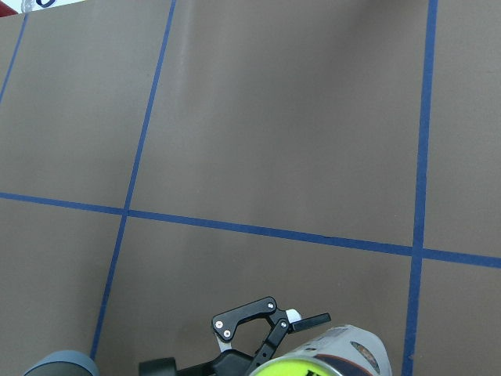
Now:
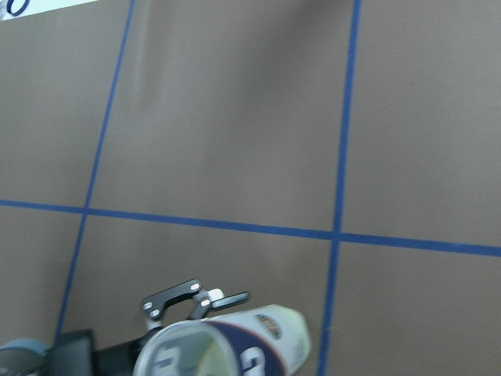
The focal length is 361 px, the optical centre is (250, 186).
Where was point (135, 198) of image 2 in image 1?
[181, 201]
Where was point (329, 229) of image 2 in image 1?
[409, 244]
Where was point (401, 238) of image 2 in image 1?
[497, 258]
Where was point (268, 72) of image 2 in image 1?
[334, 66]
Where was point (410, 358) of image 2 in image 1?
out of view
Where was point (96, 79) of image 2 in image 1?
[137, 71]
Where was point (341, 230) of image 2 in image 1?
[423, 246]
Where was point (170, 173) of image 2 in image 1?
[220, 175]
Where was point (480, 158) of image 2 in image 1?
out of view
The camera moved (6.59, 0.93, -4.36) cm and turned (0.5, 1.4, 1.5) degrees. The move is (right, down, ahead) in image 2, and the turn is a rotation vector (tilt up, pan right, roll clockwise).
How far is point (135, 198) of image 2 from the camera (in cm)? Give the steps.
Same point in image 1: (181, 201)
Lens distortion: small
With the camera's turn undone = (181, 201) rotated by (-0.5, -1.4, -1.5) degrees = (172, 206)
Disparity in x = 172 - 135 = 37 px
Pixels from centre = 172 - 250 = -78 px
Depth = (focal length * move right - pixels from centre * move ahead) / disparity = (361 * 6.59 - (-78) * (-4.36)) / 37 = (2378.99 - 340.08) / 37 = 2038.91 / 37 = 55.1 cm
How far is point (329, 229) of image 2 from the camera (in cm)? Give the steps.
Same point in image 1: (409, 244)
Lens distortion: small
With the camera's turn undone = (409, 244) rotated by (-0.5, -1.4, -1.5) degrees = (400, 243)
Disparity in x = 400 - 329 = 71 px
Pixels from centre = 400 - 250 = 150 px
Depth = (focal length * move right - pixels from centre * move ahead) / disparity = (361 * 6.59 - 150 * (-4.36)) / 71 = (2378.99 - (-654)) / 71 = 3032.99 / 71 = 42.7 cm
